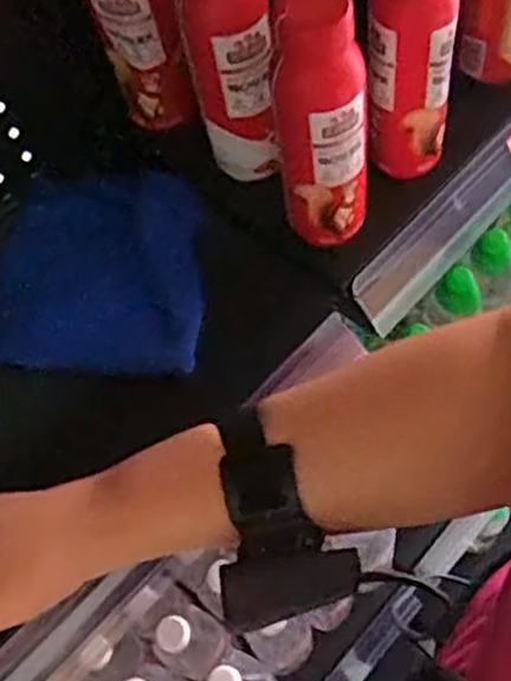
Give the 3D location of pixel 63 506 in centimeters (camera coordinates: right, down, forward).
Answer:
(-9.3, 8.2, 42.1)

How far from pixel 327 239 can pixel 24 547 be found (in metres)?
0.259

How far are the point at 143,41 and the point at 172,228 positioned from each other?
0.119 m

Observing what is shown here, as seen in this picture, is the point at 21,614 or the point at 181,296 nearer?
the point at 21,614

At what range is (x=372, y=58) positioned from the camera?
0.482 metres

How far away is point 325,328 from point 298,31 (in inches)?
7.16

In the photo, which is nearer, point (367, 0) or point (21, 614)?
point (21, 614)

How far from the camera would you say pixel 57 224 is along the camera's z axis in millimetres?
542

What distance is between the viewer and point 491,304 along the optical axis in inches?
39.73

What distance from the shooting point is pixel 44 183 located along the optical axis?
606 millimetres

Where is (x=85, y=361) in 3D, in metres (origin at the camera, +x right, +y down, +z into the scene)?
(-0.102, 0.013, 0.520)

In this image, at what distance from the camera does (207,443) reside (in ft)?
1.357

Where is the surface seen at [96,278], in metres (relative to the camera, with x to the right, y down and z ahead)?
(-0.097, -0.039, 0.530)

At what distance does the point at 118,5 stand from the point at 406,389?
295 mm

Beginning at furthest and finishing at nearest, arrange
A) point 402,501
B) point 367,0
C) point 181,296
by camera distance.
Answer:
point 181,296 → point 367,0 → point 402,501

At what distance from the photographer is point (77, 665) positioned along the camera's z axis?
48.2 cm

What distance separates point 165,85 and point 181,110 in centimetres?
2.2

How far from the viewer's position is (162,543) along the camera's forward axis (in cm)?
41.4

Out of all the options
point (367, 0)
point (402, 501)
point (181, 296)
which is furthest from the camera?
point (181, 296)

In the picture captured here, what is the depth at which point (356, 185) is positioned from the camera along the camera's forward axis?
0.500 metres

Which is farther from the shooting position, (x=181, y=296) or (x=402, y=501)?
(x=181, y=296)

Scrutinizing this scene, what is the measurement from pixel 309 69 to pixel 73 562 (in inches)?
10.85

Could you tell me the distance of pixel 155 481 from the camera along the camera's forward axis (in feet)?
1.351
